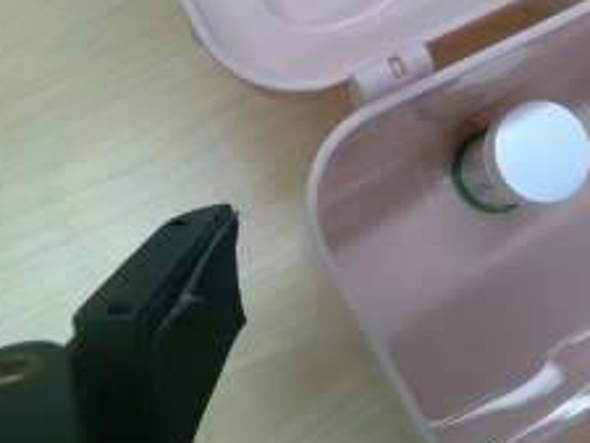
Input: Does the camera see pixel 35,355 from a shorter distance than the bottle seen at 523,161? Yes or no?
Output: yes
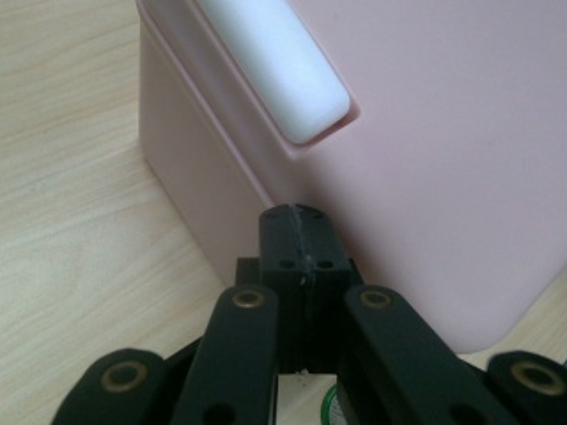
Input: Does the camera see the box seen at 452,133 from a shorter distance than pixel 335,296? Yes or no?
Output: no
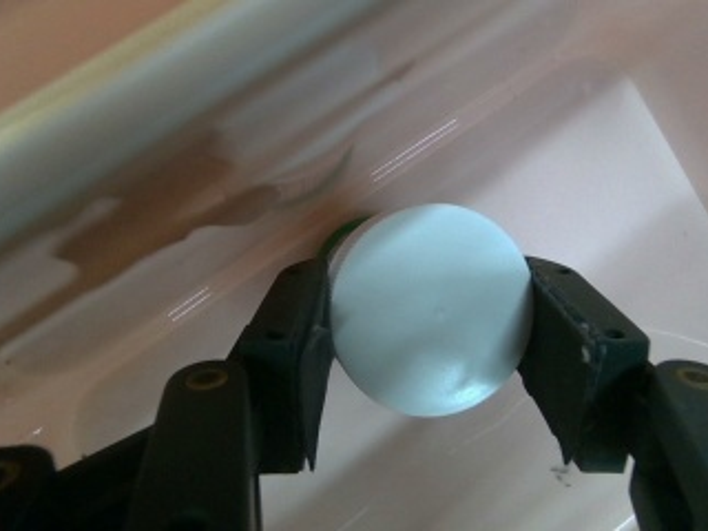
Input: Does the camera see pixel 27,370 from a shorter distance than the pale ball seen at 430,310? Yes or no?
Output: no
